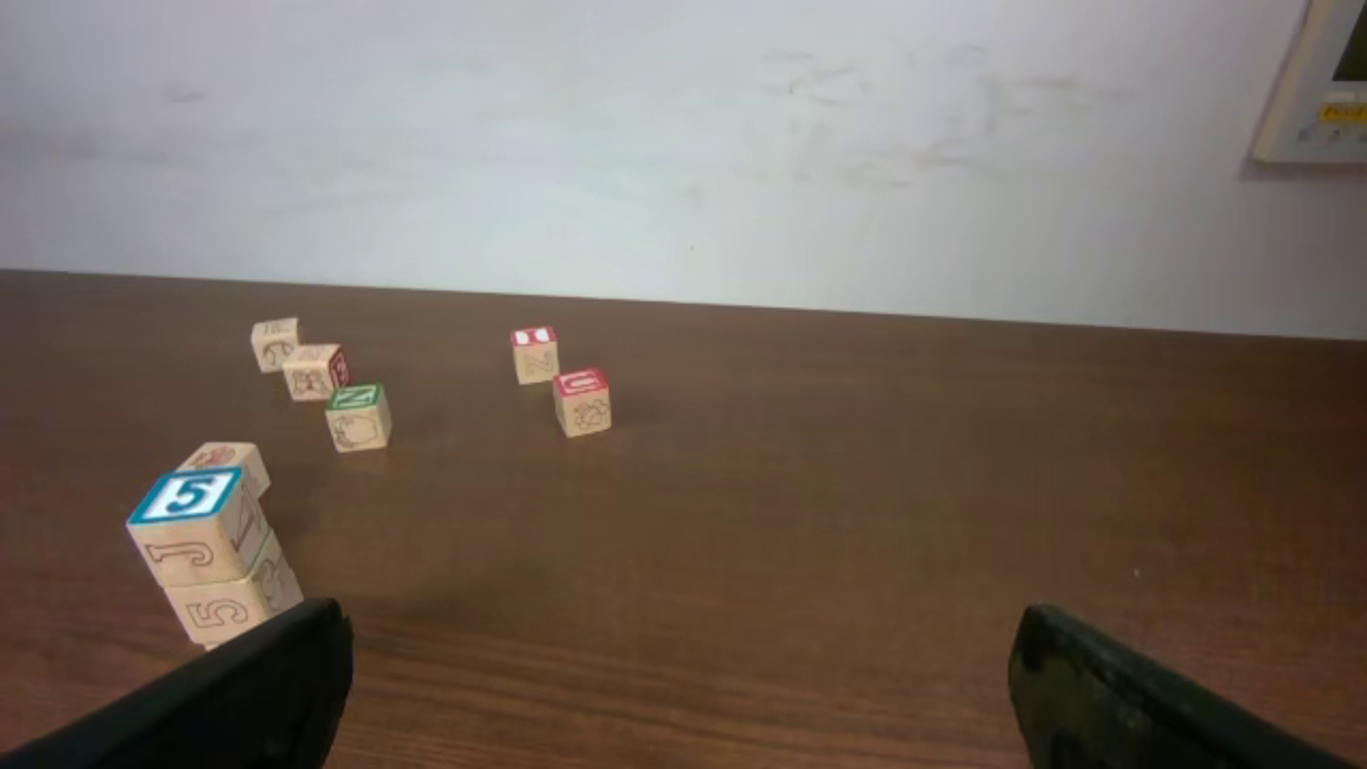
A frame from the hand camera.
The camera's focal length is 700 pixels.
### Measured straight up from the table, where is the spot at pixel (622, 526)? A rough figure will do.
~0 inches

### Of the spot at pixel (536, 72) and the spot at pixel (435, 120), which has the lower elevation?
The spot at pixel (435, 120)

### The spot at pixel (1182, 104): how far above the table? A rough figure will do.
~7 inches

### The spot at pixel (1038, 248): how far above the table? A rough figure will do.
~3 inches

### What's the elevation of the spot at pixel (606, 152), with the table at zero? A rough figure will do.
~5 inches

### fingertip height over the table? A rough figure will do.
~7 inches

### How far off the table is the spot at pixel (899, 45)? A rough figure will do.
~9 inches

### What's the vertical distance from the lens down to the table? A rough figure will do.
~10 inches

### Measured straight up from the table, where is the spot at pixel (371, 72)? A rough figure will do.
~8 inches

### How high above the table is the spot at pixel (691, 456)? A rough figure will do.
~0 inches

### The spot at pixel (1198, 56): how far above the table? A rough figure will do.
~9 inches

